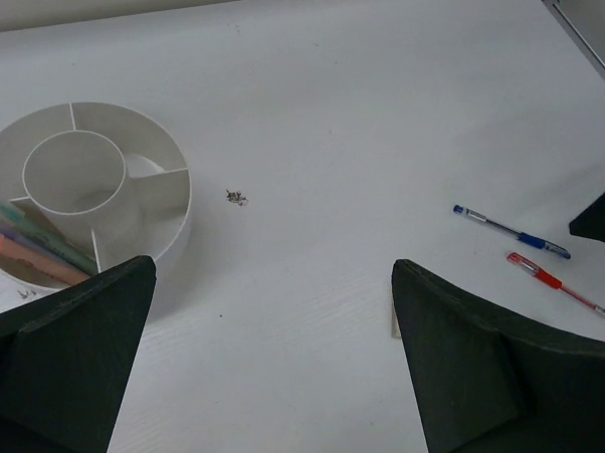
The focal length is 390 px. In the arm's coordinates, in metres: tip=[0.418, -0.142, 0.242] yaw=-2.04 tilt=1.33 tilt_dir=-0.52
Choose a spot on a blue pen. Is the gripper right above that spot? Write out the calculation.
Blue pen: at (527, 239)
Going straight down, the gripper lands at: (223, 345)
Error right in the picture ≈ 0.336 m
Error up in the picture ≈ 0.128 m
Picture right, in the arm's axes = (cos(yaw), sin(yaw)) = (cos(-2.04), sin(-2.04)) = (-0.452, -0.892)
Picture up, in the arm's axes = (-sin(yaw), cos(yaw)) = (0.892, -0.452)
Move = error right × picture right + error up × picture up = 0.336 × (-0.452, -0.892) + 0.128 × (0.892, -0.452) = (-0.038, -0.358) m
Goal = tip + move = (0.418, -0.142) + (-0.038, -0.358) = (0.380, -0.500) m
Distance to move = √((-0.038)² + (-0.358)²) = 0.360 m
Lined up (within 0.02 m)? 0.360 ≥ 0.02, so no
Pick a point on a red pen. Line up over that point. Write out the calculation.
Red pen: at (516, 259)
Going straight down, the gripper lands at: (223, 345)
Error right in the picture ≈ 0.315 m
Error up in the picture ≈ 0.102 m
Picture right, in the arm's axes = (cos(yaw), sin(yaw)) = (cos(-2.04), sin(-2.04)) = (-0.452, -0.892)
Picture up, in the arm's axes = (-sin(yaw), cos(yaw)) = (0.892, -0.452)
Move = error right × picture right + error up × picture up = 0.315 × (-0.452, -0.892) + 0.102 × (0.892, -0.452) = (-0.051, -0.327) m
Goal = tip + move = (0.418, -0.142) + (-0.051, -0.327) = (0.367, -0.469) m
Distance to move = √((-0.051)² + (-0.327)²) = 0.331 m
Lined up before the move (within 0.02 m)? 0.331 ≥ 0.02, so no
